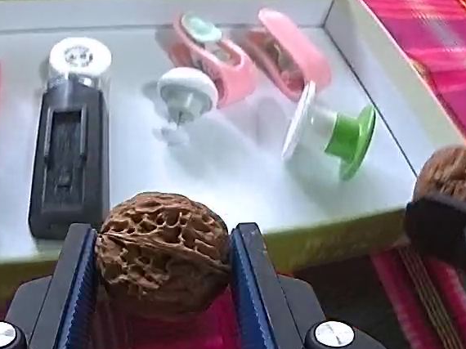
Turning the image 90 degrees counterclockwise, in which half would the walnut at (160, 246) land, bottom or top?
Bottom

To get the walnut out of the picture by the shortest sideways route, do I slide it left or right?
Left

